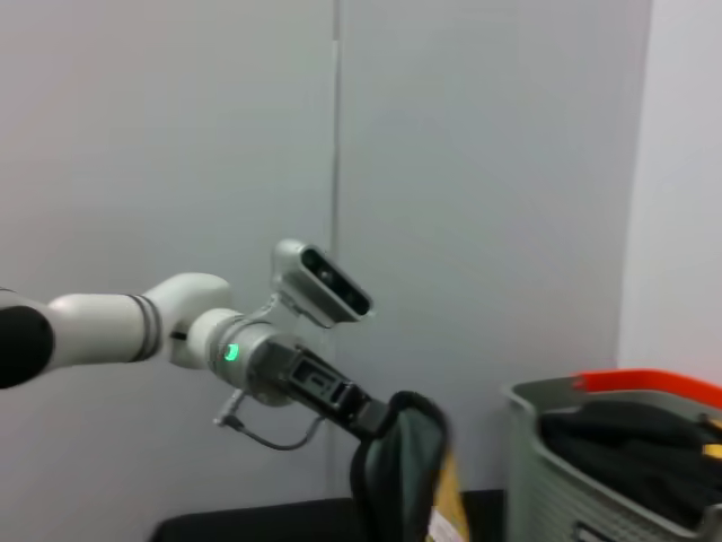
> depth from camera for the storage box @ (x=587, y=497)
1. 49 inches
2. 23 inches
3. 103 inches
2
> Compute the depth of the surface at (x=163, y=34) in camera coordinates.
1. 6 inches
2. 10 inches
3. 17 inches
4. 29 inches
4
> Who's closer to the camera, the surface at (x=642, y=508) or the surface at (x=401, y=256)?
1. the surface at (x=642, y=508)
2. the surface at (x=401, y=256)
1
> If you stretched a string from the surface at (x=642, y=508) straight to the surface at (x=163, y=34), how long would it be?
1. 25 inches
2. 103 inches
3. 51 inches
1
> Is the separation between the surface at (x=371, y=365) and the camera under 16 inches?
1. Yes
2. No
2
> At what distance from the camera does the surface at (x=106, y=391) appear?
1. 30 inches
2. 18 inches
1
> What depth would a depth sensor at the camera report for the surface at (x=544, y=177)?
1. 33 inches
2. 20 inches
1
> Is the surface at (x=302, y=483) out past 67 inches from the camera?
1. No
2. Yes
1
